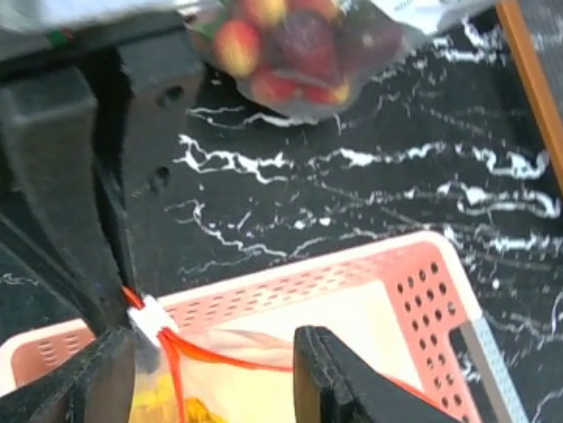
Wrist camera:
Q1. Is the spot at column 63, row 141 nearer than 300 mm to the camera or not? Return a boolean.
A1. True

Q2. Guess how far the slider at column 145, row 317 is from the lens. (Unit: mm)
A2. The depth is 194 mm.

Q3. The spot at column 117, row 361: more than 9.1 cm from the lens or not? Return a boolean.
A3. True

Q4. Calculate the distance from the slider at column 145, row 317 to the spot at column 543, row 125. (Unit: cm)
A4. Around 48.3 cm, point to point.

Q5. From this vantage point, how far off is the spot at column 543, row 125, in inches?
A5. It's roughly 22.5 in from the lens.

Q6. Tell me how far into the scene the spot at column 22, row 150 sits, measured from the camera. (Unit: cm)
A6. Around 14.2 cm.

